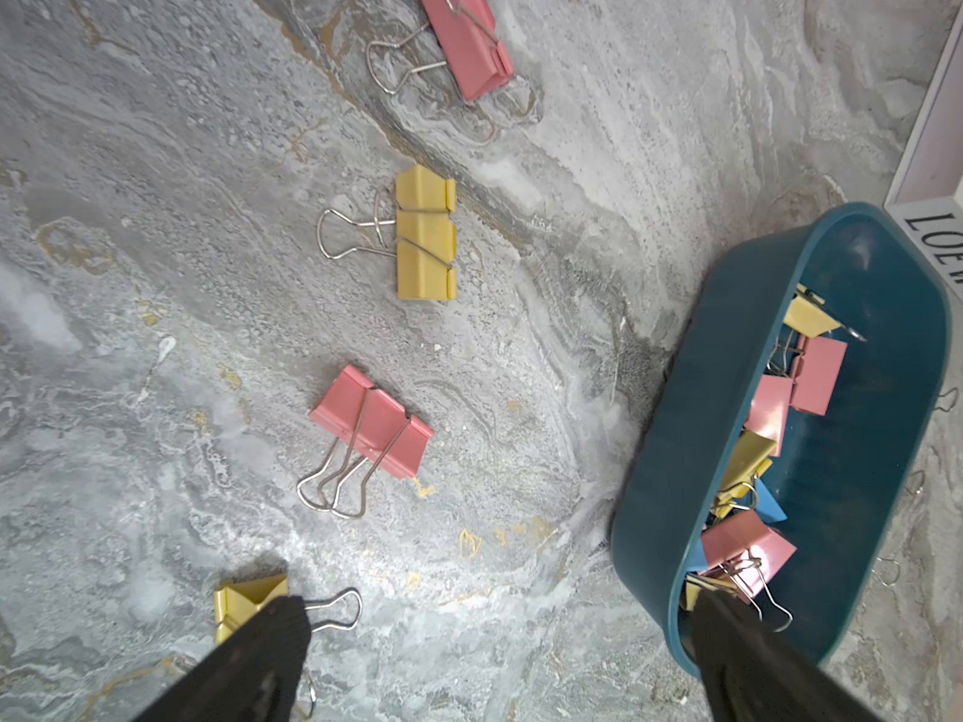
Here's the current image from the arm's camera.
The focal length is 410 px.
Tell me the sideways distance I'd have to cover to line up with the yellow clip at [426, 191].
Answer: Left 3.0 cm.
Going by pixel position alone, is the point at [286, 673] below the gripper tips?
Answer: Yes.
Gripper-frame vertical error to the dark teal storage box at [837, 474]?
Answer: Down 9.5 cm.
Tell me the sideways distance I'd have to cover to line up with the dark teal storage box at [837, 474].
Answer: Right 23.1 cm.
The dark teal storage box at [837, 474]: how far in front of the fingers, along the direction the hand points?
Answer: Approx. 15.8 cm.
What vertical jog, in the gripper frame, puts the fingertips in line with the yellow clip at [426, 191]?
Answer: Up 7.5 cm.
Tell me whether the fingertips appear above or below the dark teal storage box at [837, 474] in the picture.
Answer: Below.
